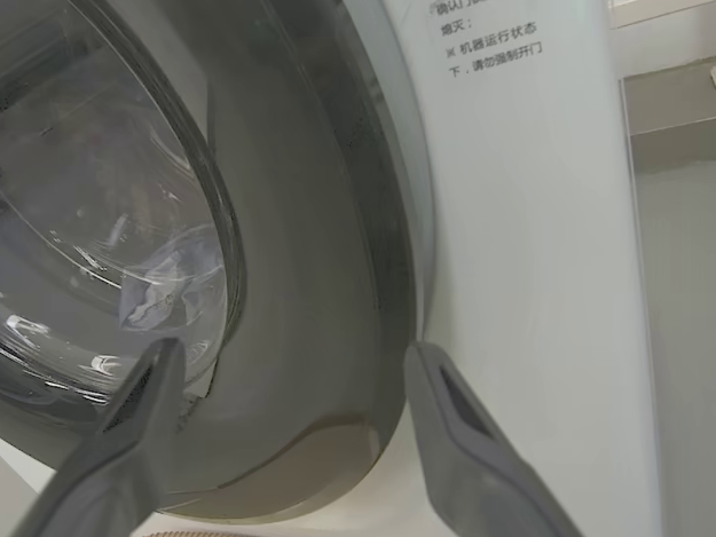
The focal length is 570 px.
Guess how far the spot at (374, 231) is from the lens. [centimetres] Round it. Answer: 19 cm
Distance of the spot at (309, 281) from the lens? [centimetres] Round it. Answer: 21 cm
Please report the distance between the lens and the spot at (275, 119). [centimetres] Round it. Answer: 17 cm
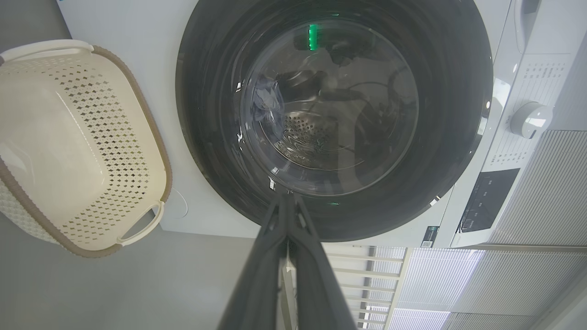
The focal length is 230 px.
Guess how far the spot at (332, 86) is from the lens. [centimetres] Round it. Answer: 37 cm
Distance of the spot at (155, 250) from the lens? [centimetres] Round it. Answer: 59 cm
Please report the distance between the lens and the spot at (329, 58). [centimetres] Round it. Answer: 35 cm
